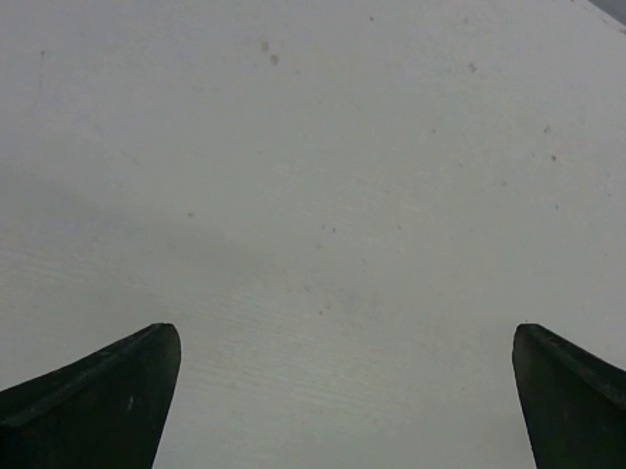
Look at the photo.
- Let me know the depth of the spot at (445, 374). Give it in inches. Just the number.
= 15
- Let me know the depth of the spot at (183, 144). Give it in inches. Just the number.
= 14
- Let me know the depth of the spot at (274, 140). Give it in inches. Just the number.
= 15
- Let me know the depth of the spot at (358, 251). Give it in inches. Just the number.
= 15
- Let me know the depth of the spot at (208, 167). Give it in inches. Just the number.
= 14
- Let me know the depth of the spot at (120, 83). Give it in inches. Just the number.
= 14
